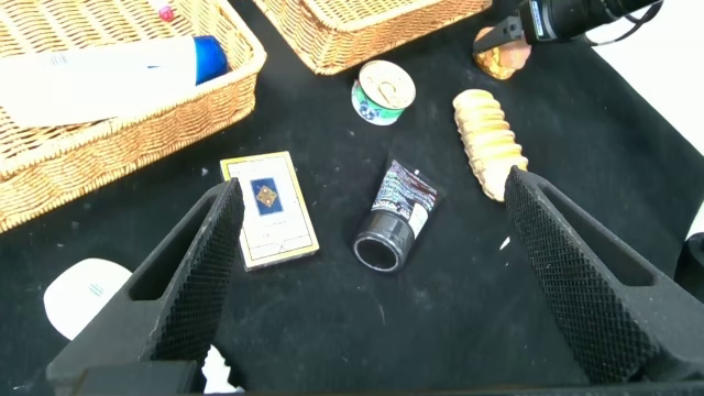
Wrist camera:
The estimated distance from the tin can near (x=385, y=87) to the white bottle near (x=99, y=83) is 0.257 m.
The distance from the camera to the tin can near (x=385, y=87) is 0.377 m.
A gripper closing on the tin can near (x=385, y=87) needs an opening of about 0.060 m.
